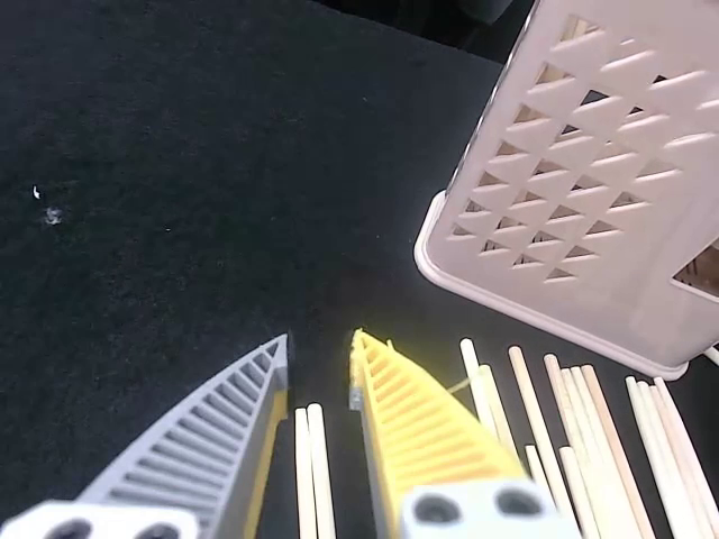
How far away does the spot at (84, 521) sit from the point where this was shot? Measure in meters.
0.072 meters.
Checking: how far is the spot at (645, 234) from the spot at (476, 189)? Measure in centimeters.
6.2 centimeters.
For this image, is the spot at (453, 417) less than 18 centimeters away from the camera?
Yes.
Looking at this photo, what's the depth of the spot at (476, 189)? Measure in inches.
7.9 inches.
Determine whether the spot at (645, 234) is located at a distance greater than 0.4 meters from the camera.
No.
